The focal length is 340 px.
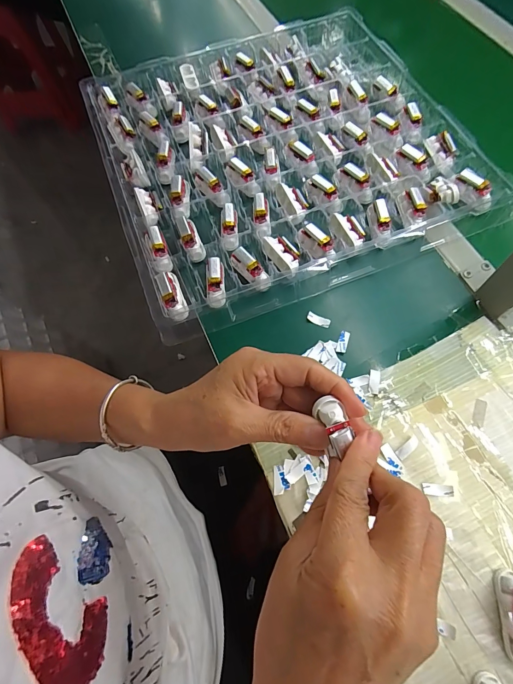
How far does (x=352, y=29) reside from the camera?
0.574 metres

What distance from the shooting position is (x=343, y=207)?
0.436 meters

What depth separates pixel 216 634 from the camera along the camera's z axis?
35.6 cm

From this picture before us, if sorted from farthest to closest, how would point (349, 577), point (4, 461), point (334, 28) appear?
point (334, 28) → point (4, 461) → point (349, 577)

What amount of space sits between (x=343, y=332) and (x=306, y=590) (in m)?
0.270

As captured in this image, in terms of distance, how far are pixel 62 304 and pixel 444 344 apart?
54.61 inches

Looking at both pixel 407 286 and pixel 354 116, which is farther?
pixel 354 116

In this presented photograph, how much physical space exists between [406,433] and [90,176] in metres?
1.760

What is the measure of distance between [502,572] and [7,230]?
73.43 inches

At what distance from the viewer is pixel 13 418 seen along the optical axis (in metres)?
0.305

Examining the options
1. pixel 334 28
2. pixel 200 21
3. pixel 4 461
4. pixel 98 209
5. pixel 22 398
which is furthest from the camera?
pixel 98 209

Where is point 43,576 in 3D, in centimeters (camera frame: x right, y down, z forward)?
(-13.9, 15.5, 21.8)

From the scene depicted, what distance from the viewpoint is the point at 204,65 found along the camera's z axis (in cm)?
57.0

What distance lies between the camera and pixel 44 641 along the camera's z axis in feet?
0.625

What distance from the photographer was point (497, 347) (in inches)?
13.98

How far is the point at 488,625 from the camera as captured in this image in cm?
25.7

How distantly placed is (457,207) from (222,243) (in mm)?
285

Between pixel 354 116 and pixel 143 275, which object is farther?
pixel 354 116

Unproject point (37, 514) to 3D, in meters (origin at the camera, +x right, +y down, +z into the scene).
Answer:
(-0.156, 0.125, 0.241)

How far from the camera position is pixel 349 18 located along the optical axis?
1.861 ft

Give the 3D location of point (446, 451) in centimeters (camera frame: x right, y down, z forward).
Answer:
(18.5, 10.7, 31.6)

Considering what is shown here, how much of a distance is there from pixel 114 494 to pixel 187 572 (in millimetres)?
113

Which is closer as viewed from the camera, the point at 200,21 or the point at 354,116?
the point at 354,116
